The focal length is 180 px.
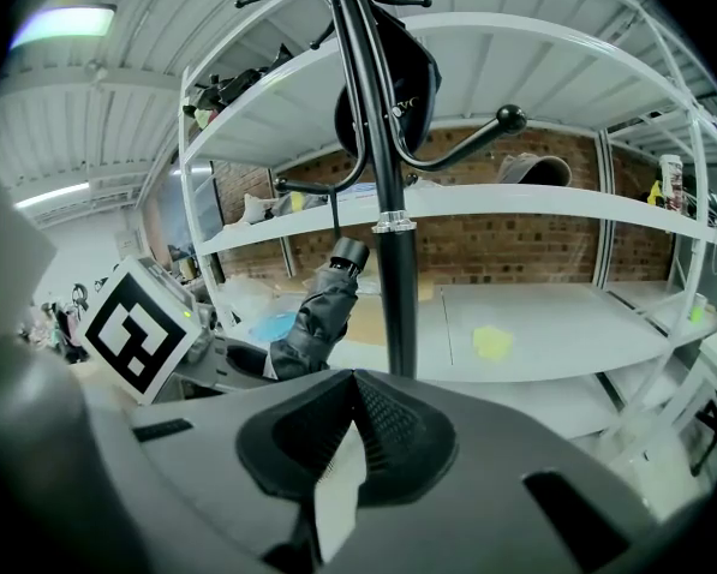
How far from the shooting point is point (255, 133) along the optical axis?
53.7 centimetres

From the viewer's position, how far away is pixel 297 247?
1.242m

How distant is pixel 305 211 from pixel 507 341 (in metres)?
0.683

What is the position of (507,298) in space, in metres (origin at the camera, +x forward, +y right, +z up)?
(0.693, 0.680, -0.054)

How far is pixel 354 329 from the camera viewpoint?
0.563m

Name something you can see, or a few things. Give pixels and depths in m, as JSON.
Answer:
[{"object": "umbrella", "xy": [314, 321], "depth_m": 0.164}, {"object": "rack", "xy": [398, 306], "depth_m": 0.230}]

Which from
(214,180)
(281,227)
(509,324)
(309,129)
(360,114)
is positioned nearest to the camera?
(360,114)

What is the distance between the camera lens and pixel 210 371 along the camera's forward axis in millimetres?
99

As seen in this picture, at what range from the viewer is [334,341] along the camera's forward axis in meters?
0.176

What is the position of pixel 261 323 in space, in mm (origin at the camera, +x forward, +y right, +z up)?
(699, -406, -154)

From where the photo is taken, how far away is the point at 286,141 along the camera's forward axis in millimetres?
684

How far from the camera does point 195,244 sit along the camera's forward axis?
0.634m

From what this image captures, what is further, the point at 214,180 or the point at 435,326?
the point at 214,180

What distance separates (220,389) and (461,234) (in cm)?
104.8

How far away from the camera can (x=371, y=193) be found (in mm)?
417

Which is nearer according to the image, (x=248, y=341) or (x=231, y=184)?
(x=248, y=341)

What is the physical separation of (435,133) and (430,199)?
0.767 metres

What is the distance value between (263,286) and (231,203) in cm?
107.5
